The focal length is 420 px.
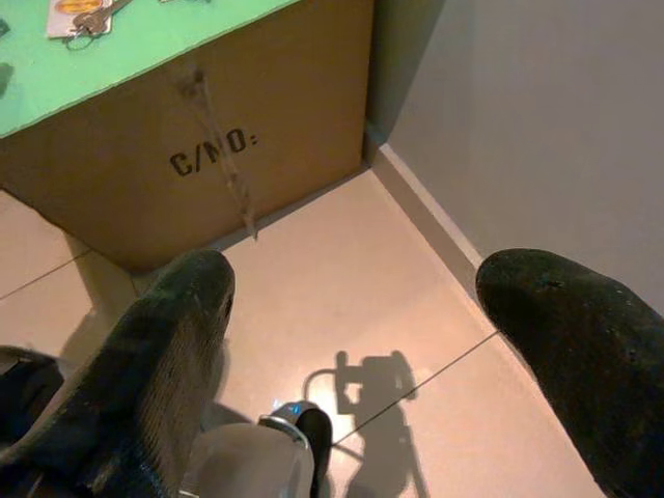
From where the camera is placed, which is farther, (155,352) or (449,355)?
(449,355)

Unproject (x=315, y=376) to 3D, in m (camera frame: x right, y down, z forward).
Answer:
(-0.024, 0.223, 0.719)

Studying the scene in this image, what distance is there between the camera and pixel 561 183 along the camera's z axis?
1.523 feet

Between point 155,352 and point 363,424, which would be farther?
point 363,424

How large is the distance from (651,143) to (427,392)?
487mm

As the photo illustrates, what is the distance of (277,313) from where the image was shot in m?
0.760

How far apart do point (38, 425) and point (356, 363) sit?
2.273ft

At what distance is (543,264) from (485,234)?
60.2 cm

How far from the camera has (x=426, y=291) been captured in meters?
0.757

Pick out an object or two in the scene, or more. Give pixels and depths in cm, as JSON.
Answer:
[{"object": "cardboard box", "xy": [213, 157], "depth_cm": 56.5}]

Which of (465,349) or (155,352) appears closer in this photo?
(155,352)

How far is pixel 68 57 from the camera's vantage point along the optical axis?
0.338 metres

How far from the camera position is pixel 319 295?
30.23 inches

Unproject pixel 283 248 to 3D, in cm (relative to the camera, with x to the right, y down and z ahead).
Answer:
(-8.8, 0.6, 80.4)

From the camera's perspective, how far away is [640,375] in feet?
0.197

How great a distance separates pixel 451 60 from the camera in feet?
1.685

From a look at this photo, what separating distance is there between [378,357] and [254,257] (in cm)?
29.1

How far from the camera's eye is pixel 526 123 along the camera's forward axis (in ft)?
1.524
